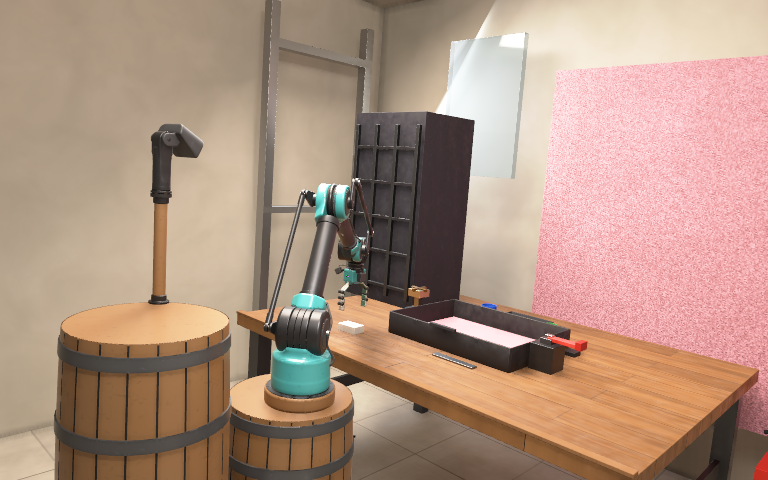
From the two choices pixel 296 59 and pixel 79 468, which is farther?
pixel 296 59

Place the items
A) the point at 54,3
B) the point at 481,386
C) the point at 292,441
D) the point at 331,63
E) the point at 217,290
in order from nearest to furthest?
the point at 292,441 < the point at 481,386 < the point at 54,3 < the point at 217,290 < the point at 331,63

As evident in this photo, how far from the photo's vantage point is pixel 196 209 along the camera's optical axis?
3.309m

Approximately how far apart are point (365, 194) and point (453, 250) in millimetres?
533

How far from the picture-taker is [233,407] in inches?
60.98

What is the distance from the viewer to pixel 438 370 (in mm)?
1946

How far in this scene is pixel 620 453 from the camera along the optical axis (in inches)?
56.57

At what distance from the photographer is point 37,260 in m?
2.758

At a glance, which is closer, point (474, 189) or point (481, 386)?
point (481, 386)

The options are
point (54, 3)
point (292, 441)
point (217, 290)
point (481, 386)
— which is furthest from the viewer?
point (217, 290)

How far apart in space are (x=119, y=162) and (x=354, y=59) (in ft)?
5.151

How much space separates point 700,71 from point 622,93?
0.328 metres

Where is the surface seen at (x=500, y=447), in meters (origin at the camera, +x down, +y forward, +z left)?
(1.089, 3.008, -0.611)

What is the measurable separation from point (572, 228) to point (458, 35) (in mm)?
1584

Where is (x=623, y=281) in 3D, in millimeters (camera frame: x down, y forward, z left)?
(193, 2671, -1116)

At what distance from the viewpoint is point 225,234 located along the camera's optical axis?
3465mm

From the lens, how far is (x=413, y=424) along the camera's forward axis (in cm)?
320.8

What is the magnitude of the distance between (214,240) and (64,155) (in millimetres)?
931

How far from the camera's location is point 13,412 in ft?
9.100

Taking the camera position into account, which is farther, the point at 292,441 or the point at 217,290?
the point at 217,290

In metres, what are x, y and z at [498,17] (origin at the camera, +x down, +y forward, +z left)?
(-1.348, 3.474, -0.694)

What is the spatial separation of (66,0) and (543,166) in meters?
2.585

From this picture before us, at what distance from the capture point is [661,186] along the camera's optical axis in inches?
99.90
